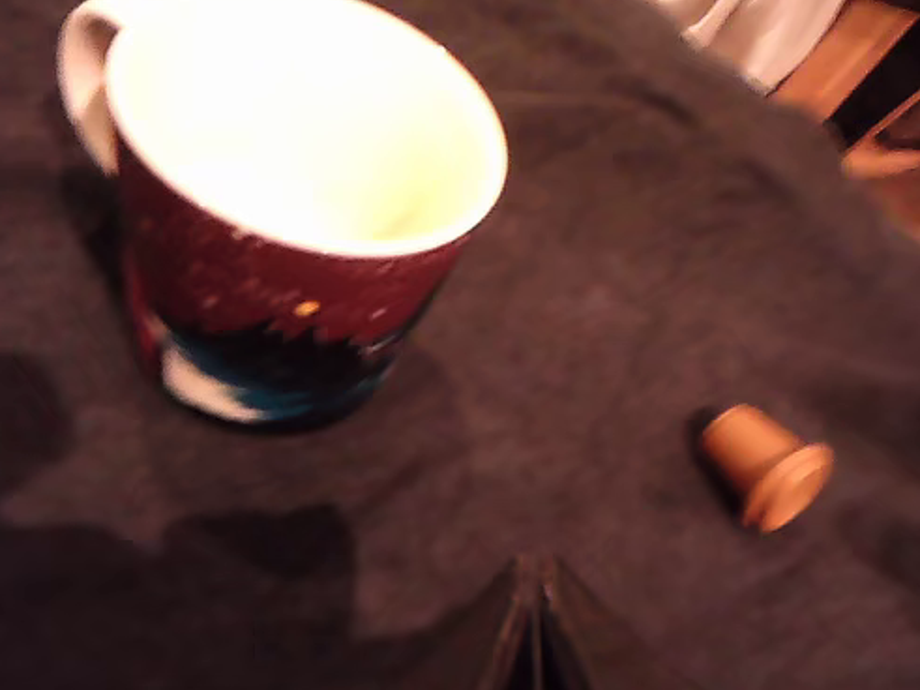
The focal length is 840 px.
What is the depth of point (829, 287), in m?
0.341
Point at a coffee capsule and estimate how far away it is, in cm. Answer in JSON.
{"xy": [765, 465], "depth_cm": 24.8}
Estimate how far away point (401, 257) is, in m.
0.165
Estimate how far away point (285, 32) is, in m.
0.200
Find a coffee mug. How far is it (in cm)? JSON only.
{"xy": [296, 182], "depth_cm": 22.2}
